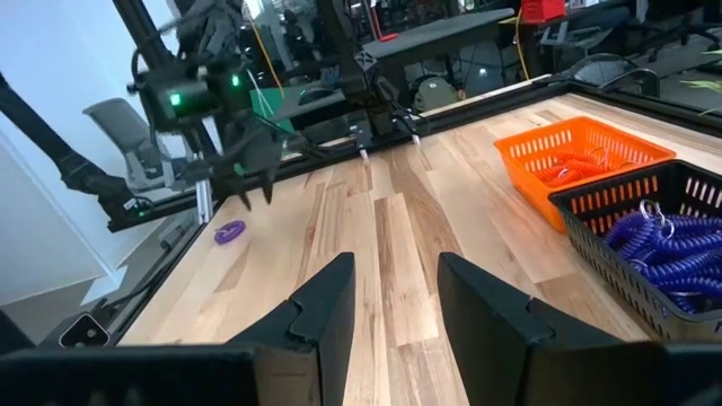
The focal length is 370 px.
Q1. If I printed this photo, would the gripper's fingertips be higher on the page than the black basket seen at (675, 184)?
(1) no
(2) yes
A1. (1) no

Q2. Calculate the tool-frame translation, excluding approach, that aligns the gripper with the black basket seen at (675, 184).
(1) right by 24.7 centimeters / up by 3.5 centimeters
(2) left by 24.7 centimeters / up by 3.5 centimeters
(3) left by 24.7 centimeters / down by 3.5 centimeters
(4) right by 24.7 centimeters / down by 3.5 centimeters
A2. (4) right by 24.7 centimeters / down by 3.5 centimeters

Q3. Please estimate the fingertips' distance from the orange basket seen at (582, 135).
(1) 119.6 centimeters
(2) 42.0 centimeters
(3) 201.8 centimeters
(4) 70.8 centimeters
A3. (2) 42.0 centimeters

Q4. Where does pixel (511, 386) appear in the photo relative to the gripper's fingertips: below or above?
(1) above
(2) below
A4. (2) below

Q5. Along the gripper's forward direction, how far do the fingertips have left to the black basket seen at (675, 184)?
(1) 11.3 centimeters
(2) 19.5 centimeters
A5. (2) 19.5 centimeters

